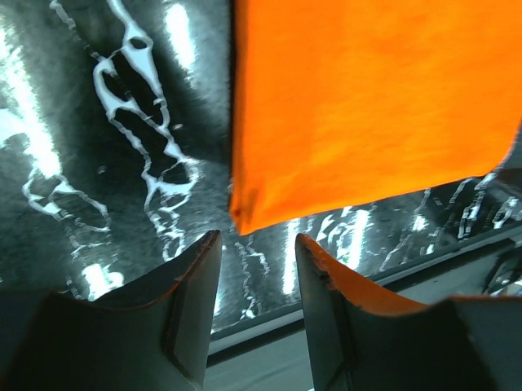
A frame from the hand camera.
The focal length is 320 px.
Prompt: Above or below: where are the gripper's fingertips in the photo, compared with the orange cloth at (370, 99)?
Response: below

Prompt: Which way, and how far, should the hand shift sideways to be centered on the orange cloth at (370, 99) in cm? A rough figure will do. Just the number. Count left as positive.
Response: -6

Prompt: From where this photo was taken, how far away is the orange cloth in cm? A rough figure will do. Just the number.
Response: 17

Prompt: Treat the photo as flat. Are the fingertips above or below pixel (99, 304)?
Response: above

